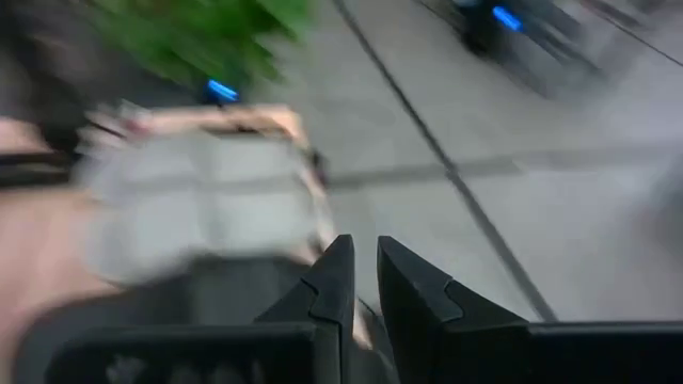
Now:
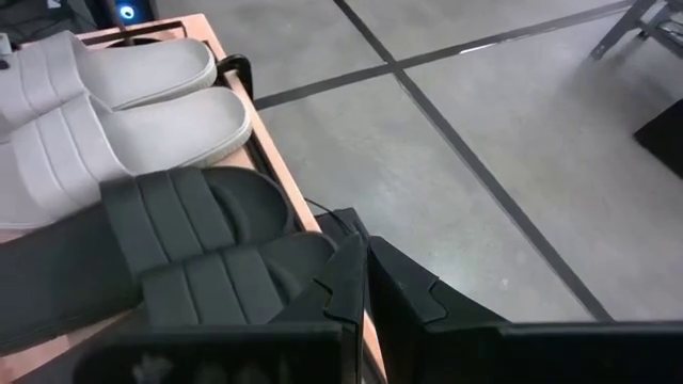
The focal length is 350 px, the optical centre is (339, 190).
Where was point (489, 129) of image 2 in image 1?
[542, 246]
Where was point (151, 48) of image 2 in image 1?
[250, 141]
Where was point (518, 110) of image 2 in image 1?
[575, 231]
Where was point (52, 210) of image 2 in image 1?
[142, 272]
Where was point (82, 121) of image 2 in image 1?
[187, 200]
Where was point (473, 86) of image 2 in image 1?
[528, 200]
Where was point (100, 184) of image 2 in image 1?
[186, 258]
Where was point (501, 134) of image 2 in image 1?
[555, 254]
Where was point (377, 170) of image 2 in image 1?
hidden
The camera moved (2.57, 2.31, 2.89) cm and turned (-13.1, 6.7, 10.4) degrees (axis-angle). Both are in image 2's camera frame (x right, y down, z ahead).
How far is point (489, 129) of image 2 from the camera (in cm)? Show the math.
In image 1: (542, 246)
Lens distortion: small
Without the rotation = (542, 246) rotated by (13.1, -6.7, -10.4) degrees = (490, 133)
Shift in y = 133 − 129 = 4 px, too small to triangulate
Estimated depth ≈ 186.3 cm
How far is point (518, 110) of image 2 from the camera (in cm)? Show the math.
In image 1: (575, 231)
Lens distortion: small
Without the rotation = (575, 231) rotated by (13.1, -6.7, -10.4) degrees = (518, 113)
Shift in y = 113 − 110 = 3 px, too small to triangulate
Estimated depth ≈ 197.1 cm
